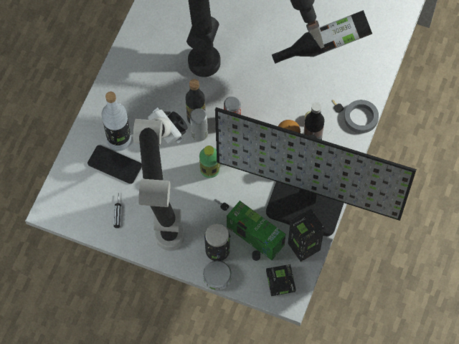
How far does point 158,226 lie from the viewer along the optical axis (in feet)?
12.004

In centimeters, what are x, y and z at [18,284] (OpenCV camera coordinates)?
(-76.5, 40.9, 452.2)

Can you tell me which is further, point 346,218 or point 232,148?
point 346,218

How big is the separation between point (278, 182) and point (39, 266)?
3.691 ft

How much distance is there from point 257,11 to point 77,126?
2.344 ft

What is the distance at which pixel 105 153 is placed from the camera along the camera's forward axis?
12.873 ft

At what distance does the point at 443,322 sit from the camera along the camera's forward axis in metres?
4.455

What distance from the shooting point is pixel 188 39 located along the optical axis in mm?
3860

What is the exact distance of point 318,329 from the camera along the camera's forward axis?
4.448 m

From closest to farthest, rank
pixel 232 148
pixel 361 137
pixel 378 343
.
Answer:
pixel 232 148 < pixel 361 137 < pixel 378 343

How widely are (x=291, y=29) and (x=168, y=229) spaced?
868 mm

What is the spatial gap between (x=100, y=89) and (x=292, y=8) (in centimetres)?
69.4

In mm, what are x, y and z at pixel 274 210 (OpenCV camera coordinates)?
(138, 118, 3840)

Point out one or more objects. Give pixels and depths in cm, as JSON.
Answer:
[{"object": "box", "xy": [255, 230], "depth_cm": 372.1}, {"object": "phone", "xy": [115, 164], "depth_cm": 390.8}]

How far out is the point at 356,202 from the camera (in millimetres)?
3711

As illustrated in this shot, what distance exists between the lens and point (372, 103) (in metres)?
3.973

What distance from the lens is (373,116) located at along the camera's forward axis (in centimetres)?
397.1

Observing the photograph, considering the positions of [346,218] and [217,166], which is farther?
[346,218]
